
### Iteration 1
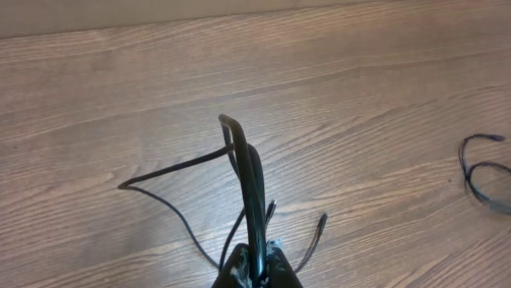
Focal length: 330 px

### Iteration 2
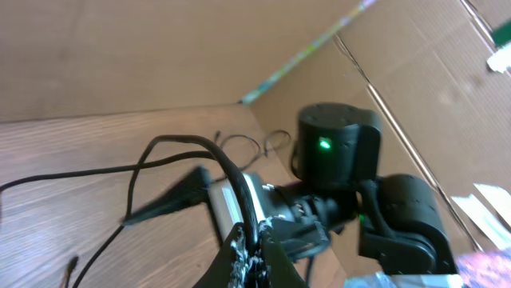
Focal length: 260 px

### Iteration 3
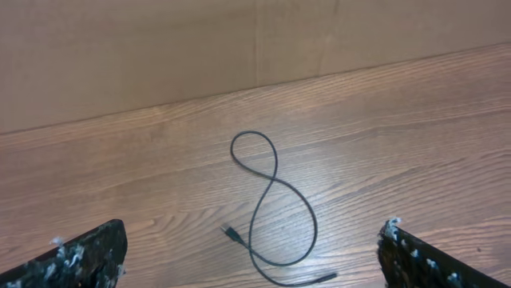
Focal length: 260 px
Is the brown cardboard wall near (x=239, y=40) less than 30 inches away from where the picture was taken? Yes.
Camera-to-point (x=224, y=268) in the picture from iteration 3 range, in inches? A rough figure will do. 18 inches.
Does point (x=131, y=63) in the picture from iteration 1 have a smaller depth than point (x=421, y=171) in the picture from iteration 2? Yes.
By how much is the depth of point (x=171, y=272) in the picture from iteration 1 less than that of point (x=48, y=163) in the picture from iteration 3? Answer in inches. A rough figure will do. 3 inches.
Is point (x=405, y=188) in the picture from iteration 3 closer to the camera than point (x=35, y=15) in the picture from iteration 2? No.
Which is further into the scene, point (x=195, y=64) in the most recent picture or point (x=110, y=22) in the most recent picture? Point (x=195, y=64) in the most recent picture.
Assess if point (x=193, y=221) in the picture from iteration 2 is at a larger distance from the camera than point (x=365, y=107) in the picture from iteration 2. No.
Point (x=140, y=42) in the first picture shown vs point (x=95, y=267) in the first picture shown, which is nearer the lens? Point (x=95, y=267) in the first picture shown.
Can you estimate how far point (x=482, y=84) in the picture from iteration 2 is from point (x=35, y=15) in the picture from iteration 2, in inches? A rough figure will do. 39 inches.
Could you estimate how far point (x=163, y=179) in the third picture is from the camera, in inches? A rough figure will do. 21 inches.
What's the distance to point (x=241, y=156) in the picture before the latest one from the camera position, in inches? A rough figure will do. 36 inches.
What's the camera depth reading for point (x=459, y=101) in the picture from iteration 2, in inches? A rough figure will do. 29 inches.
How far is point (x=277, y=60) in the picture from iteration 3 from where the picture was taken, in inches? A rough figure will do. 21 inches.
